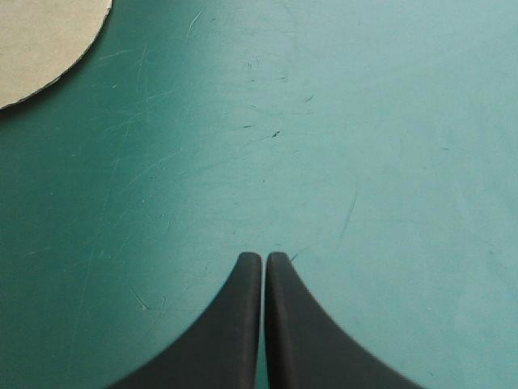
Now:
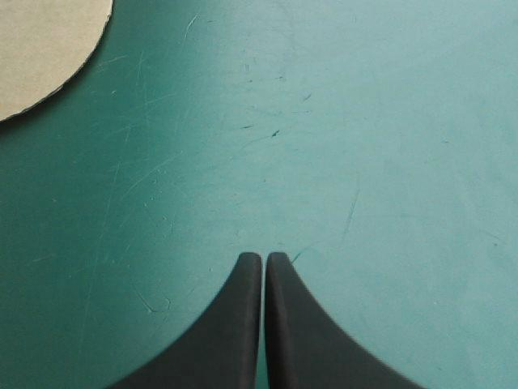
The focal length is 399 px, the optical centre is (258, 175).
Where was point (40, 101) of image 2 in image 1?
[38, 93]
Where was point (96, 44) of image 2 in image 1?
[95, 36]
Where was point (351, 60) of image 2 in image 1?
[353, 64]
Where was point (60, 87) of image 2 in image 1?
[57, 79]
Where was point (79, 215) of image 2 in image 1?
[75, 210]
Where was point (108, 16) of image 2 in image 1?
[108, 9]
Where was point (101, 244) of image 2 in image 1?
[97, 239]
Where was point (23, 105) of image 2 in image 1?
[19, 95]
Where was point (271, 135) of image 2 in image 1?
[271, 136]
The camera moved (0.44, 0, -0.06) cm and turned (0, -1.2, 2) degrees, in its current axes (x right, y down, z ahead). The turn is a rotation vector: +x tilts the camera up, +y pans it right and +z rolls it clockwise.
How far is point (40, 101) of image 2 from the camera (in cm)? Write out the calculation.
Same point in image 1: (38, 93)
Lens distortion: small
Corrected for the turn = (38, 93) rotated by (0, 1.2, -2) degrees = (46, 101)
Disparity in x = 46 - 40 = 6 px, too small to triangulate
Depth ≈ 25.4 cm
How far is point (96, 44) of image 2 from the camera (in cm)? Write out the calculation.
Same point in image 1: (95, 36)
Lens distortion: small
Corrected for the turn = (95, 36) rotated by (0, 1.2, -2) degrees = (100, 43)
Disparity in x = 100 - 96 = 4 px, too small to triangulate
Depth ≈ 26.8 cm
